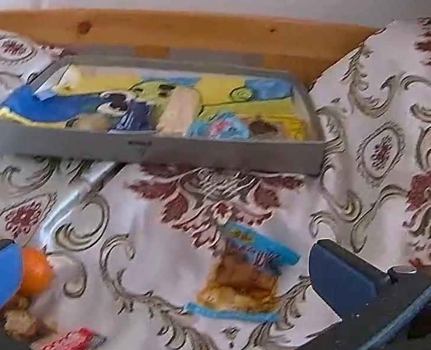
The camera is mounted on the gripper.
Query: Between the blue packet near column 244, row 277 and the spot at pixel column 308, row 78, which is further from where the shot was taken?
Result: spot at pixel column 308, row 78
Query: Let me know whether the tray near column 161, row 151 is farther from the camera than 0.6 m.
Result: Nope.
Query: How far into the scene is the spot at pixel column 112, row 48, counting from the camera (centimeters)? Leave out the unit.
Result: 64.7
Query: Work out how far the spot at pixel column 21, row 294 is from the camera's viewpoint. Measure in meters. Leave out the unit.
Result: 0.317
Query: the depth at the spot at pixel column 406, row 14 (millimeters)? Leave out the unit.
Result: 682
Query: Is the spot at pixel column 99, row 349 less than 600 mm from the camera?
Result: Yep.
